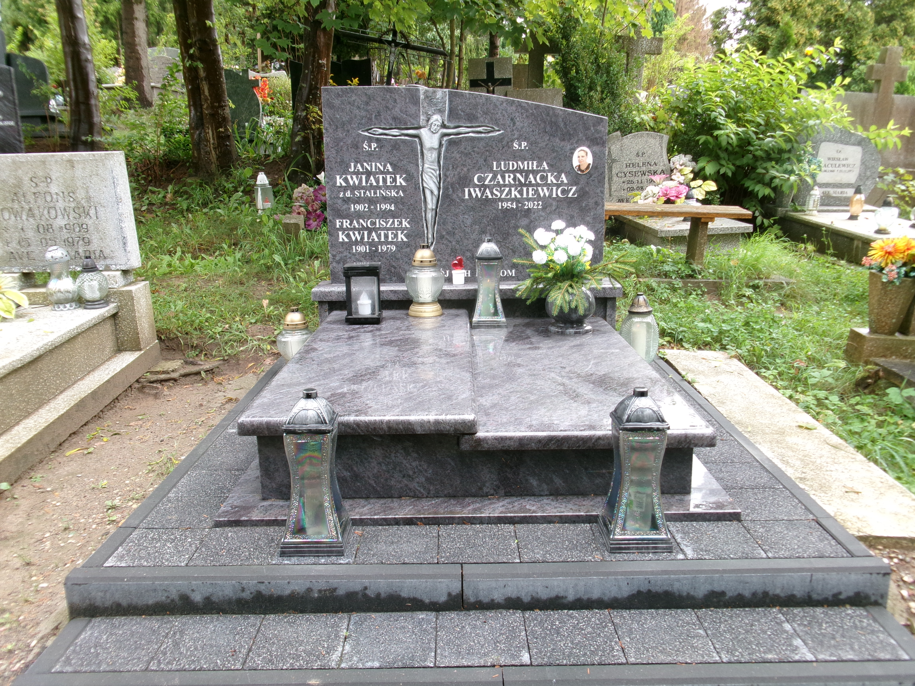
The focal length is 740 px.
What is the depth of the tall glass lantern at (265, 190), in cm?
520.0
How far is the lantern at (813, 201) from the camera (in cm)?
630.0
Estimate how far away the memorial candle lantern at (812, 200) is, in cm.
630.0
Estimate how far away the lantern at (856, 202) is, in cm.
580.0
